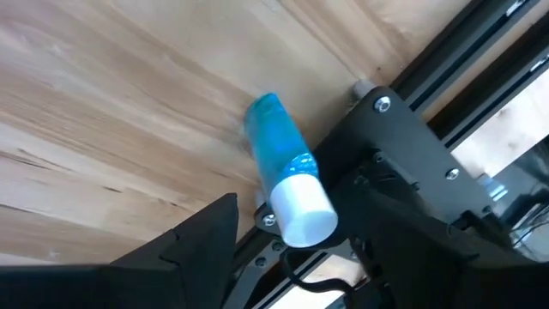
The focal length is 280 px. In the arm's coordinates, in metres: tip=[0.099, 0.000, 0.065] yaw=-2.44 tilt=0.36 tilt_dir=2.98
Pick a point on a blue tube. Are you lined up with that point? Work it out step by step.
Blue tube: at (283, 175)
Where the gripper would land: (298, 183)
Error right in the picture ≈ -0.005 m
Error up in the picture ≈ 0.003 m
Picture right, in the arm's axes = (cos(yaw), sin(yaw)) = (cos(-2.44), sin(-2.44)) = (-0.764, -0.645)
Picture up, in the arm's axes = (-sin(yaw), cos(yaw)) = (0.645, -0.764)
Move = error right × picture right + error up × picture up = -0.005 × (-0.764, -0.645) + 0.003 × (0.645, -0.764) = (0.006, 0.001) m
Goal = tip + move = (0.099, 0.000) + (0.006, 0.001) = (0.105, 0.001) m
Length of the move = √(0.006² + 0.001²) = 0.006 m
Lined up (within 0.02 m)? 0.006 < 0.02, so yes
